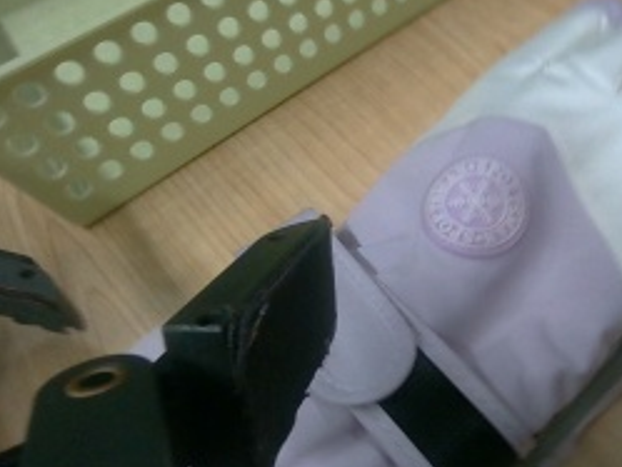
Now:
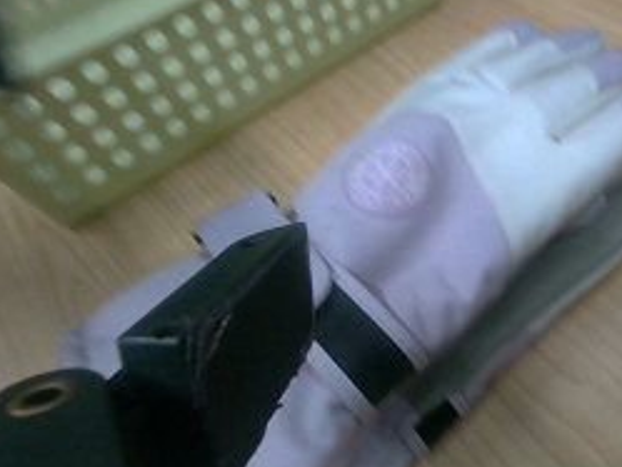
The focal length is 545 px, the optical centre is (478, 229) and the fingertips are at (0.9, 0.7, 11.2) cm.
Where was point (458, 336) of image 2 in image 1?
[565, 408]
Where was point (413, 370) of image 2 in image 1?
[515, 459]
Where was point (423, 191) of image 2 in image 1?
[520, 223]
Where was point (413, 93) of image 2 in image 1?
[490, 89]
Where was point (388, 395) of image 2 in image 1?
out of view
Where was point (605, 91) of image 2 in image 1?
out of view
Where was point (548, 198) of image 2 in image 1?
out of view
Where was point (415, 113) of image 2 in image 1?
[503, 119]
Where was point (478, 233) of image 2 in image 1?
[590, 279]
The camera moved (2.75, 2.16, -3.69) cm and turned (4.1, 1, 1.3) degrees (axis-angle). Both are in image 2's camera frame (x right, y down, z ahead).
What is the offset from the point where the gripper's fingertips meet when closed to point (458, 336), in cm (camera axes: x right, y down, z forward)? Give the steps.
In image 1: (565, 408)
Lens distortion: small
Without the rotation = (565, 408) rotated by (-4.1, -1, -1.3) degrees = (562, 450)
Shift in y = 450 - 336 = 114 px
Pixels from centre = 450 - 229 = 221 px
Depth = (focal length · move down - pixels from centre · move ahead) / shift = (545 · 2.16 - 221 · (-3.69)) / 114 = (1177.2 - (-815.49)) / 114 = 1992.69 / 114 = 17.5 cm
Right of the camera = (x - centre x) · depth / focal length = (458 - 478) · 17.5 / 545 = -0.6 cm
Down from the camera = (y - centre y) · depth / focal length = (336 - 229) · 17.5 / 545 = 3.4 cm
From the fingertips = (right, down, depth) - fingertips = (-0.6, 3.4, 17.5) - (0.9, 0.7, 11.2) = (-1.5, 2.7, 6.3) cm
Between the fingers? no
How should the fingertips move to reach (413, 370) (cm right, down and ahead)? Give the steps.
In image 1: (515, 459)
Lens distortion: small
Without the rotation = (515, 459) rotated by (-4.1, -1, -1.3) degrees = (512, 505)
Shift in y = 505 - 370 = 135 px
Pixels from centre = 505 - 229 = 276 px
Depth = (focal length · move down - pixels from centre · move ahead) / shift = (545 · 2.16 - 276 · (-3.69)) / 135 = (1177.2 - (-1018.44)) / 135 = 2195.64 / 135 = 16.3 cm
Right of the camera = (x - centre x) · depth / focal length = (413 - 478) · 16.3 / 545 = -1.9 cm
Down from the camera = (y - centre y) · depth / focal length = (370 - 229) · 16.3 / 545 = 4.2 cm
From the fingertips = (right, down, depth) - fingertips = (-1.9, 4.2, 16.3) - (0.9, 0.7, 11.2) = (-2.8, 3.5, 5.1) cm
Between the fingers? no
